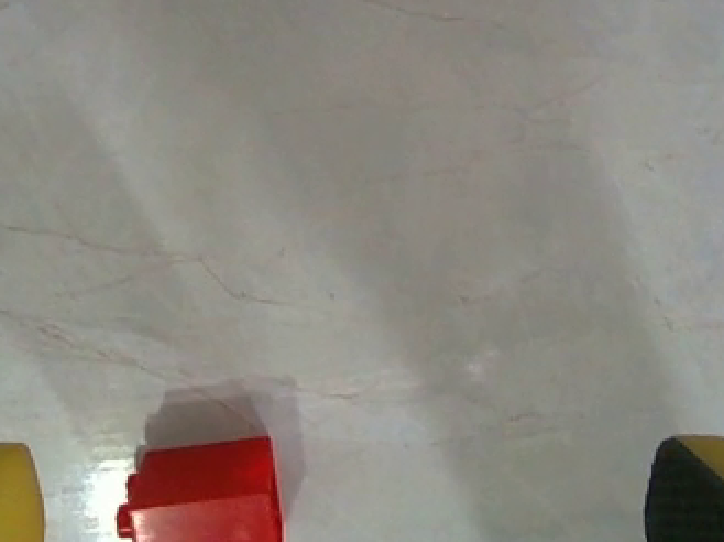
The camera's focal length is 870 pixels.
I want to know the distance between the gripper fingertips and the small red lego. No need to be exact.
6 in
